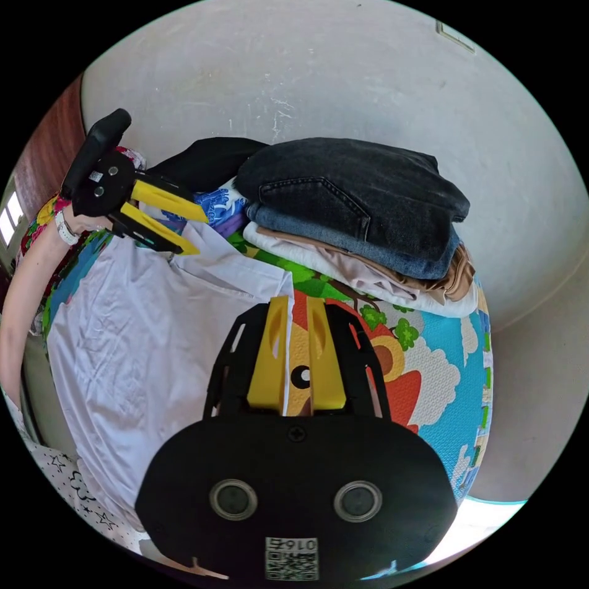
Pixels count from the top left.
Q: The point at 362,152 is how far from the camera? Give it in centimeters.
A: 29.0 centimeters.
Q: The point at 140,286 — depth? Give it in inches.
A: I'd estimate 12.0 inches.
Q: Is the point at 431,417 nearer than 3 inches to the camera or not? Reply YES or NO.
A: NO
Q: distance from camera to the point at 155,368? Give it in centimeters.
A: It's about 22.2 centimeters away.
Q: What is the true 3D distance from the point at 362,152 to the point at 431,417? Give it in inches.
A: Around 20.6 inches.
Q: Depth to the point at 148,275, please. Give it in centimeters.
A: 32.1 centimeters, roughly.
